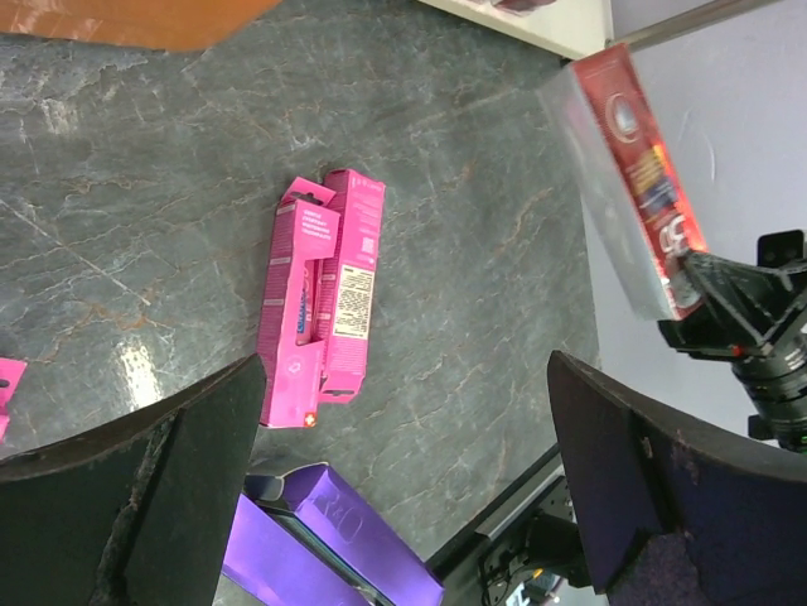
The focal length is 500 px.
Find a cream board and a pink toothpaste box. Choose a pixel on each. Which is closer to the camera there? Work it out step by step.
Cream board: pixel (573, 28), depth ≈ 57.8 cm
Pink toothpaste box: pixel (307, 227), depth ≈ 35.3 cm
Comparison: 35.3 < 57.8
Answer: pink toothpaste box
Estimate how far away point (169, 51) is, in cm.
31.8
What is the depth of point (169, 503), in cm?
9.1
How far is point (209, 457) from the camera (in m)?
0.11
